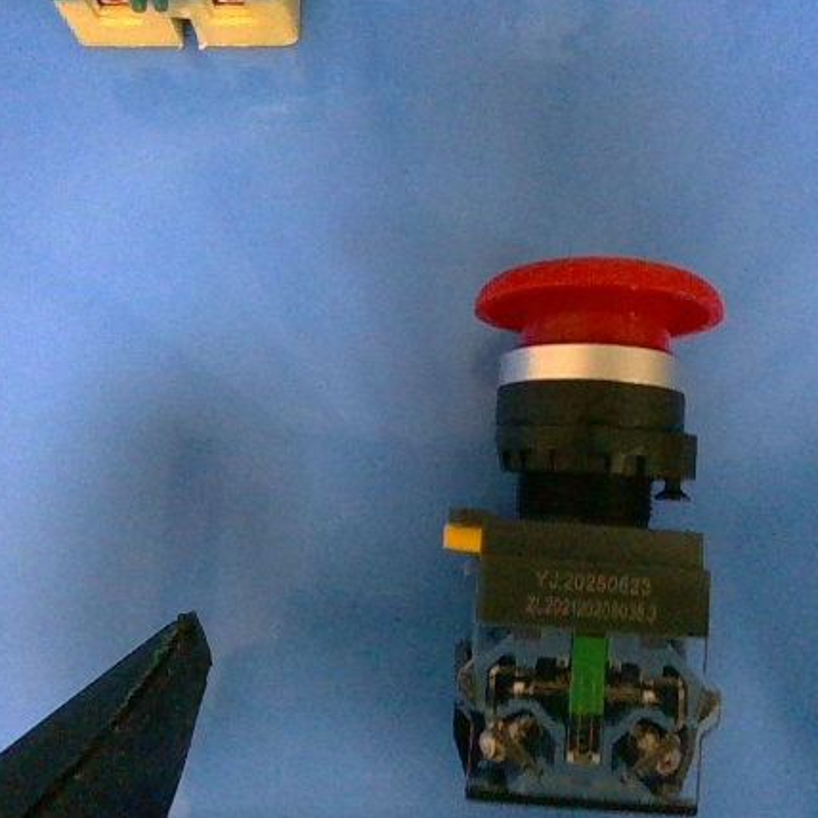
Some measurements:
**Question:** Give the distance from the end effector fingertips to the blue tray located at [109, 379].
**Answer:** approx 86 mm

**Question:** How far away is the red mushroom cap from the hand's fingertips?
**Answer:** It measures 46 mm.

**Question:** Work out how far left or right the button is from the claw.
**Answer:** 12 mm to the right, approximately.

